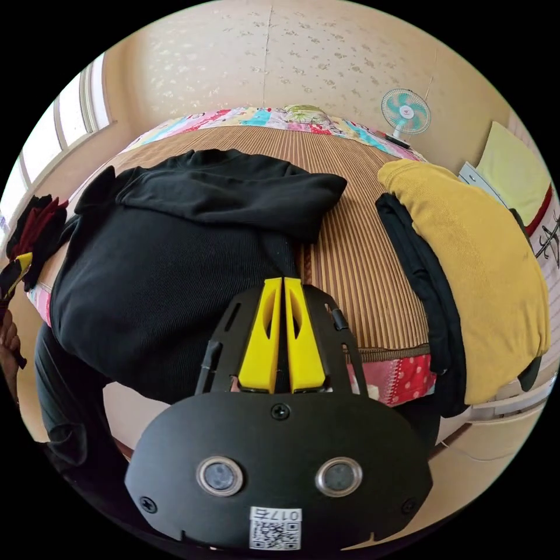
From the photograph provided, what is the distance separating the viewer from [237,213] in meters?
0.26

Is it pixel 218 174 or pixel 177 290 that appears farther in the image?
pixel 218 174

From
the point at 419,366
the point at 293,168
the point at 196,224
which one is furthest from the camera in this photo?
the point at 293,168

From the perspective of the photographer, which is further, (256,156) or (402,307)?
(256,156)

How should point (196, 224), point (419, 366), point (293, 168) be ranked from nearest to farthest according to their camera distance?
point (419, 366), point (196, 224), point (293, 168)

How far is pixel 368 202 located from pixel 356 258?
0.721ft

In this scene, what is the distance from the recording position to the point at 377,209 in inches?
12.68

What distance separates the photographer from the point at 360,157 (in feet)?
1.78

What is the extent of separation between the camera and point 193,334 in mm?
187

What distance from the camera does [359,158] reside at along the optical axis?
1.738ft

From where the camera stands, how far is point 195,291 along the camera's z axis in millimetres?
207

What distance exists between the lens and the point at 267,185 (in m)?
0.31

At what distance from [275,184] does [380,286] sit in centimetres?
29.0

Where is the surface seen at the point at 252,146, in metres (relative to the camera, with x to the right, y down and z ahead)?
(-0.107, -0.533, 0.491)

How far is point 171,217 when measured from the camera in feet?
0.88

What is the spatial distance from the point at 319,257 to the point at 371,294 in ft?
0.34

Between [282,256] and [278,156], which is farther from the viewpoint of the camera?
[278,156]

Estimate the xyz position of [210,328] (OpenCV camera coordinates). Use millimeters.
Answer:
(-91, 54, 197)

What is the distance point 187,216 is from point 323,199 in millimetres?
254

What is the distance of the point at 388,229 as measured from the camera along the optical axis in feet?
0.99

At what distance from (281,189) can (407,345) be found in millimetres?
362

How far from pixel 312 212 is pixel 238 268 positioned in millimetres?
157

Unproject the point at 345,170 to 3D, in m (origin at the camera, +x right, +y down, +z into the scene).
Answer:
(0.217, -0.385, 0.445)
